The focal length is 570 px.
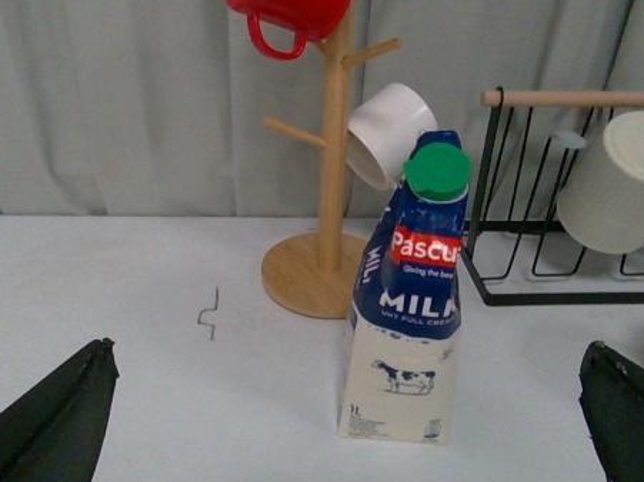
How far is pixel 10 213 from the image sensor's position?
620 millimetres

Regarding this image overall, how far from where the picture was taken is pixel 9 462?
0.222 feet

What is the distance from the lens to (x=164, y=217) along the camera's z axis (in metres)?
0.63

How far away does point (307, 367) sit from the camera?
0.45 m

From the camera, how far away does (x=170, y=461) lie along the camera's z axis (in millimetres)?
374

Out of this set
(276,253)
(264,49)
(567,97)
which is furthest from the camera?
(276,253)

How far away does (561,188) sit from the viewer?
0.54 m

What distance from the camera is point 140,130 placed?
0.55 metres

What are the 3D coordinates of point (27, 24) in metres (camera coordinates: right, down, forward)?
(-0.262, -0.193, 0.485)

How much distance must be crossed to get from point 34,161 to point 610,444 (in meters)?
0.60

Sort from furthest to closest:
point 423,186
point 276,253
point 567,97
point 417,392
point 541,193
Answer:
point 541,193, point 276,253, point 567,97, point 417,392, point 423,186

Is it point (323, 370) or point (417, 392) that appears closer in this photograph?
point (417, 392)

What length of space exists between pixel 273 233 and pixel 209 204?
79 mm

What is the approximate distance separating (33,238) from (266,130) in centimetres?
27.6

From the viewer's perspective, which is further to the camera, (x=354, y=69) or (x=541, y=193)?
(x=541, y=193)

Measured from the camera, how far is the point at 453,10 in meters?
0.49

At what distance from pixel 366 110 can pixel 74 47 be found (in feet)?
0.87

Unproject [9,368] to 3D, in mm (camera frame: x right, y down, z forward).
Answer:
(-248, 101, 437)

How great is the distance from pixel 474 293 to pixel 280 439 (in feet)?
0.80

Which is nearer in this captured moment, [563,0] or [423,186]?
[423,186]

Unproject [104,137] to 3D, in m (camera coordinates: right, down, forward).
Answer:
(-0.216, -0.103, 0.551)

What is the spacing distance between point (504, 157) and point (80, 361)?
1.798 ft

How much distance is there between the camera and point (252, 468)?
374 mm
